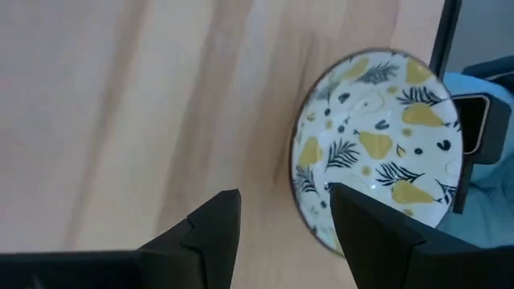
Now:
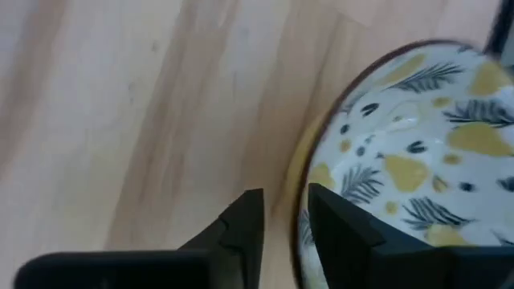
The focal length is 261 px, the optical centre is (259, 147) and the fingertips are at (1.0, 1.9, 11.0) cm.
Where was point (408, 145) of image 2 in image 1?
[376, 124]
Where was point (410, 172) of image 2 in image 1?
[379, 144]
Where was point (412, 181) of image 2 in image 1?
[381, 150]
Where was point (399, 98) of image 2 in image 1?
[363, 89]
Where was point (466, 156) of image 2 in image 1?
[415, 129]
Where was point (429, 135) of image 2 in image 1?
[389, 115]
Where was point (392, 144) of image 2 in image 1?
[364, 123]
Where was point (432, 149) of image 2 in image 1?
[392, 126]
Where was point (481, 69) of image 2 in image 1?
[409, 66]
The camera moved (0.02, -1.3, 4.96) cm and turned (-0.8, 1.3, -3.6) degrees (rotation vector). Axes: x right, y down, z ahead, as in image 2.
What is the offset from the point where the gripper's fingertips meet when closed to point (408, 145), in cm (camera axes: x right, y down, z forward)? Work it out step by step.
In image 1: (376, 124)
Lens distortion: small
With the camera's turn undone = (376, 124) rotated by (0.8, -1.3, 3.6) degrees = (370, 128)
Parallax in x = 370 - 408 = -38 px
Pixels from centre = 370 - 259 = 111 px
Depth = (focal length * move right - pixels from centre * move ahead) / parallax = (261 * 0.02 - 111 * 4.96) / (-38) = (5.22 - 550.56) / (-38) = -545.34 / (-38) = 14.4 cm
Right of the camera = (x - centre x) * depth / focal length = (408 - 259) * 14.4 / 261 = 8.2 cm
Down from the camera = (y - centre y) * depth / focal length = (145 - 147) * 14.4 / 261 = -0.1 cm
Offset = (right, down, depth) - fingertips = (8.2, -0.1, 14.4) - (1.0, 1.9, 11.0) = (7.2, -2.0, 3.4) cm
Would closing now pinch that exact spot? no
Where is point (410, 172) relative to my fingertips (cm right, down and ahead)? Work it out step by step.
In image 1: (379, 144)
Lens distortion: small
With the camera's turn undone = (379, 144) rotated by (0.8, -1.3, 3.6) degrees = (372, 148)
Parallax in x = 372 - 410 = -38 px
Pixels from centre = 372 - 259 = 113 px
Depth = (focal length * move right - pixels from centre * move ahead) / parallax = (261 * 0.02 - 113 * 4.96) / (-38) = (5.22 - 560.48) / (-38) = -555.26 / (-38) = 14.6 cm
Right of the camera ≈ 8.6 cm
Down from the camera ≈ 1.5 cm
Offset = (right, down, depth) - fingertips = (8.6, 1.5, 14.6) - (1.0, 1.9, 11.0) = (7.6, -0.4, 3.6) cm
Would closing now pinch that exact spot? no
